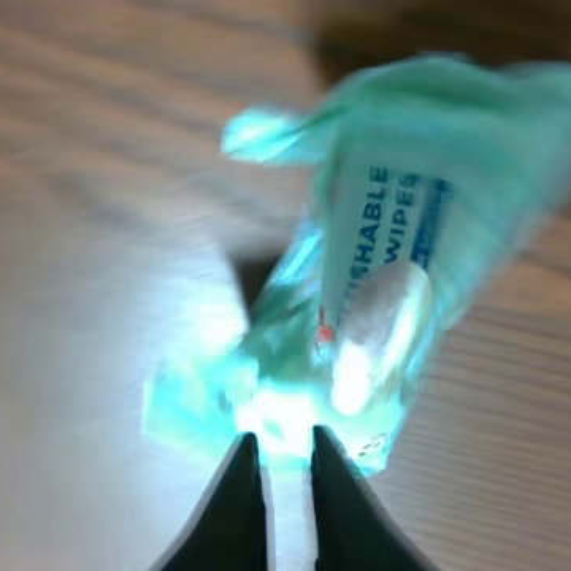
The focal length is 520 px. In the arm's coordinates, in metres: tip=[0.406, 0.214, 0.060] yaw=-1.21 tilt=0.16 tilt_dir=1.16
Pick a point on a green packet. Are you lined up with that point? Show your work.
Green packet: pixel (454, 148)
Spot straight below the gripper: (286, 386)
Offset right in the picture ~ 0.032 m
Offset up in the picture ~ 0.056 m
Picture right, in the arm's axes = (cos(yaw), sin(yaw)) = (cos(-1.21), sin(-1.21)) = (0.353, -0.936)
Picture up, in the arm's axes = (-sin(yaw), cos(yaw)) = (0.936, 0.353)
Move = offset right * picture right + offset up * picture up = 0.032 * (0.353, -0.936) + 0.056 * (0.936, 0.353) = (0.064, -0.010) m
Target = tip + move = (0.406, 0.214) + (0.064, -0.010) = (0.470, 0.204) m
Length of the move = sqrt(0.064**2 + (-0.010)**2) = 0.065 m
Lined up (within 0.02 m)? 0.065 >= 0.02, so no
